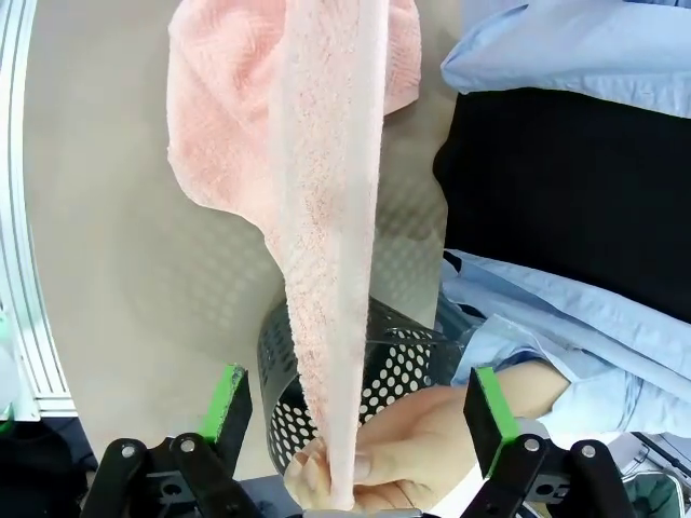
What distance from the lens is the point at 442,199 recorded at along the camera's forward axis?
0.57 m

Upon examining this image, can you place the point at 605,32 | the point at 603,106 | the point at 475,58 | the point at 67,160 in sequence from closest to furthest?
1. the point at 605,32
2. the point at 603,106
3. the point at 67,160
4. the point at 475,58

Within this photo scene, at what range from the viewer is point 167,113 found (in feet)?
1.25

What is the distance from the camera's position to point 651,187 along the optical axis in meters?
0.31

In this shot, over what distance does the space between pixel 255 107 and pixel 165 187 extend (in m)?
0.15

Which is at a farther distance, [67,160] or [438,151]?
[438,151]

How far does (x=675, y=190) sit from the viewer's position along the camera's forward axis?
0.949 ft

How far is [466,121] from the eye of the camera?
516mm

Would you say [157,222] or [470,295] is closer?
[157,222]

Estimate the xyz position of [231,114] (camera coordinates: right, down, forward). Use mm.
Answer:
(-123, -161, 384)

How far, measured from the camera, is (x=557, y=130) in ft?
1.29

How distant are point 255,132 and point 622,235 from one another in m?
0.42

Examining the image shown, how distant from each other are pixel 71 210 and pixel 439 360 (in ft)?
1.60

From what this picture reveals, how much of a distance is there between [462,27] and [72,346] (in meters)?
0.72

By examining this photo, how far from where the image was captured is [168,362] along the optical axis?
0.49 m

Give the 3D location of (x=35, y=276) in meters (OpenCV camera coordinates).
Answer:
(-0.527, 0.018, 0.510)

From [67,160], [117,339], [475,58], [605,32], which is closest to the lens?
[605,32]

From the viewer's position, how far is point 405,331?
375 millimetres

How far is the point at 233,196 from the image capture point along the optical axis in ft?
1.51

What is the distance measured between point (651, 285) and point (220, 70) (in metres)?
0.50

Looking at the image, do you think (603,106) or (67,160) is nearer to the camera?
(603,106)

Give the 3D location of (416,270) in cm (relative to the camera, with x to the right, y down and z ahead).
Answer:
(10.5, 0.7, 59.0)

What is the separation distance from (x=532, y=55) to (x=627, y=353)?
34.5 cm
